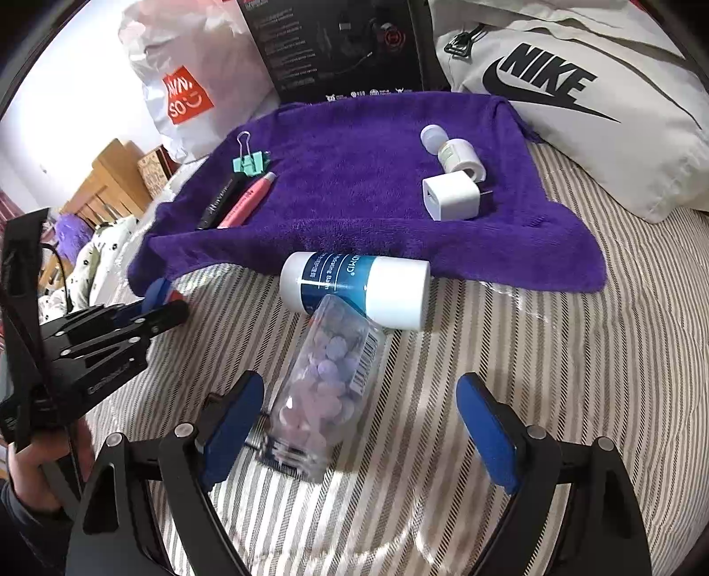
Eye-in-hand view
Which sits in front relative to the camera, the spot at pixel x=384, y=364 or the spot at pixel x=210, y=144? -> the spot at pixel x=384, y=364
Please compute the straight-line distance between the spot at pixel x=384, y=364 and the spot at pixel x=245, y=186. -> 231 mm
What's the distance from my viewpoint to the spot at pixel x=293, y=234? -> 150 mm
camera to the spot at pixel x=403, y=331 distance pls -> 144 mm
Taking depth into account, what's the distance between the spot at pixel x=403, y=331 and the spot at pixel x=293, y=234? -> 83 mm
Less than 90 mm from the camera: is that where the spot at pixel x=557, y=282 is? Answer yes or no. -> no
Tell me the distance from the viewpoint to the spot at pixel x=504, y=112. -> 178 mm
